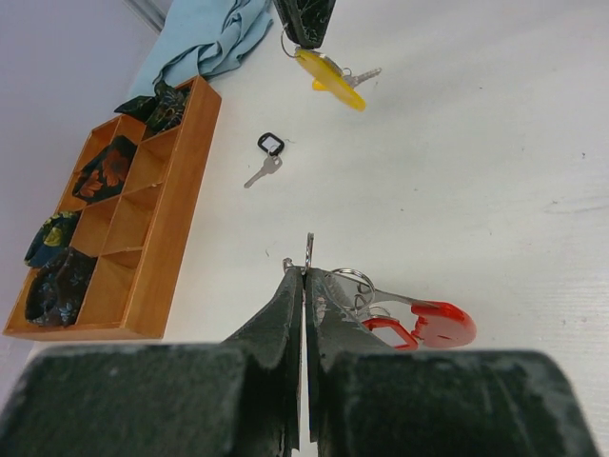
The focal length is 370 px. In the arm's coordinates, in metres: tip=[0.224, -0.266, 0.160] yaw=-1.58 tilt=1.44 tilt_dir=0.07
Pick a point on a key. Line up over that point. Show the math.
Key: at (271, 164)
Going straight down, the gripper lands at: (420, 346)
Error right in the image ≈ -0.131 m
Error up in the image ≈ 0.216 m
Image right, in the arm's axes = (cos(yaw), sin(yaw)) = (cos(-1.58), sin(-1.58)) = (-0.009, -1.000)
Image up, in the arm's axes = (-sin(yaw), cos(yaw)) = (1.000, -0.009)
Move = error right × image right + error up × image up = -0.131 × (-0.009, -1.000) + 0.216 × (1.000, -0.009) = (0.217, 0.129) m
Goal = tip + move = (0.224, -0.266) + (0.217, 0.129) = (0.441, -0.137) m
Length of the move = √(0.217² + 0.129²) = 0.252 m
Lined up before the move (within 0.02 m)? 0.252 ≥ 0.02, so no
